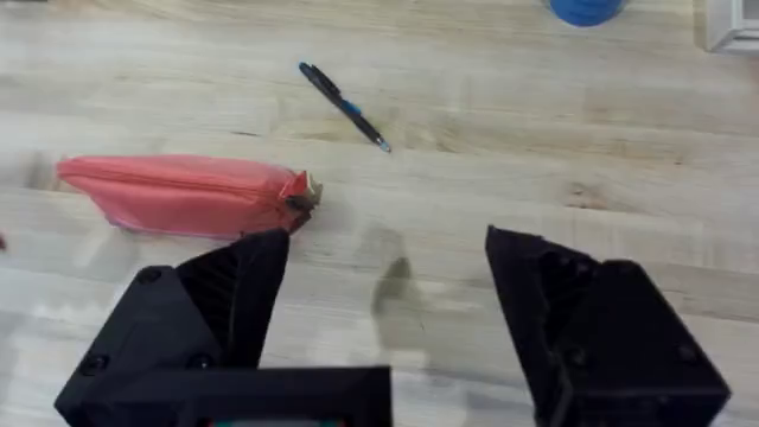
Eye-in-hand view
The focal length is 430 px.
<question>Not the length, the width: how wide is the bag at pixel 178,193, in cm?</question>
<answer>8.4</answer>
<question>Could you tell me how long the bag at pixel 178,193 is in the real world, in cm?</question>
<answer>21.0</answer>
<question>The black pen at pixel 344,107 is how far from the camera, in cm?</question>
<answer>47.6</answer>
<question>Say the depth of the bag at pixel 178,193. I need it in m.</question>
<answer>0.393</answer>
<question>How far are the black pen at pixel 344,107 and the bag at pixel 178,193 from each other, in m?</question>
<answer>0.192</answer>
